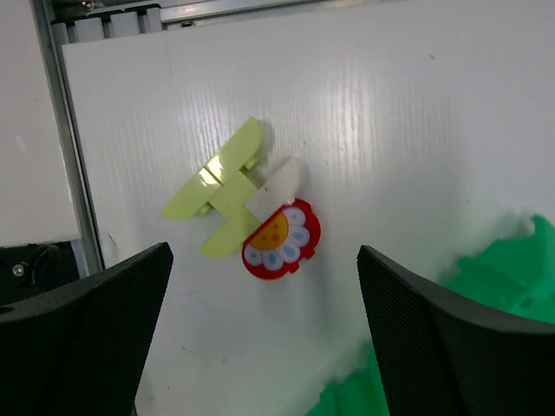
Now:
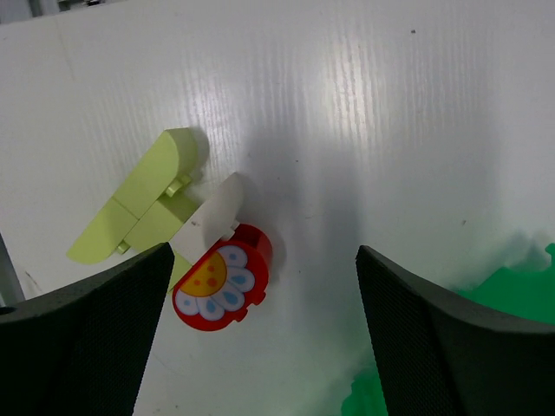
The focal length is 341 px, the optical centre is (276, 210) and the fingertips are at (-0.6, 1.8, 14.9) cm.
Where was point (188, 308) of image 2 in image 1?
[254, 259]
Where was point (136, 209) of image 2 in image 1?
[221, 176]
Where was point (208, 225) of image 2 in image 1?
[277, 191]
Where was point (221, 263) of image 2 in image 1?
[284, 221]
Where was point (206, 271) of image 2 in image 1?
[272, 228]
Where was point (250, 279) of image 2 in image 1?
[306, 236]
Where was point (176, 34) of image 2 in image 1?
[256, 52]
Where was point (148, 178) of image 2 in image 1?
[233, 153]
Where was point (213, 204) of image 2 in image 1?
[280, 176]
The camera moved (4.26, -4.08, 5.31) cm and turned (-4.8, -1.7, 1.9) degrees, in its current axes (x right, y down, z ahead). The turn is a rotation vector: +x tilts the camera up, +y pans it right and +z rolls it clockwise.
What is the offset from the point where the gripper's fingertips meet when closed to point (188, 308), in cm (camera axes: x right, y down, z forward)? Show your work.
Same point in image 1: (254, 259)
Lens distortion: small
Without the rotation = (254, 259) rotated by (4.8, 1.7, -1.9) degrees = (265, 231)
Shift in x = 265 - 188 = 77 px
Pixels from centre = 265 - 276 = -11 px
Depth = (focal length * move right - pixels from centre * move ahead) / shift = (341 * 4.26 - (-11) * 5.31) / 77 = (1452.66 - (-58.41)) / 77 = 1511.07 / 77 = 19.6 cm
Right of the camera = (x - centre x) * depth / focal length = (188 - 276) * 19.6 / 341 = -5.1 cm
Down from the camera = (y - centre y) * depth / focal length = (308 - 210) * 19.6 / 341 = 5.6 cm
From the fingertips = (right, down, depth) - fingertips = (-5.1, 5.6, 19.6) - (-0.6, 1.8, 14.9) = (-4.5, 3.8, 4.7) cm
Between the fingers? no
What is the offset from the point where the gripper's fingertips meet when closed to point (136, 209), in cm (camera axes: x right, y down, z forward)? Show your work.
Same point in image 1: (221, 176)
Lens distortion: small
Without the rotation = (221, 176) rotated by (4.8, 1.7, -1.9) degrees = (229, 149)
Shift in x = 229 - 136 = 93 px
Pixels from centre = 229 - 276 = -47 px
Depth = (focal length * move right - pixels from centre * move ahead) / shift = (341 * 4.26 - (-47) * 5.31) / 93 = (1452.66 - (-249.57)) / 93 = 1702.23 / 93 = 18.3 cm
Right of the camera = (x - centre x) * depth / focal length = (136 - 276) * 18.3 / 341 = -7.5 cm
Down from the camera = (y - centre y) * depth / focal length = (209 - 210) * 18.3 / 341 = -0.1 cm
From the fingertips = (right, down, depth) - fingertips = (-7.5, -0.1, 18.3) - (-0.6, 1.8, 14.9) = (-6.9, -1.9, 3.4) cm
Between the fingers? no
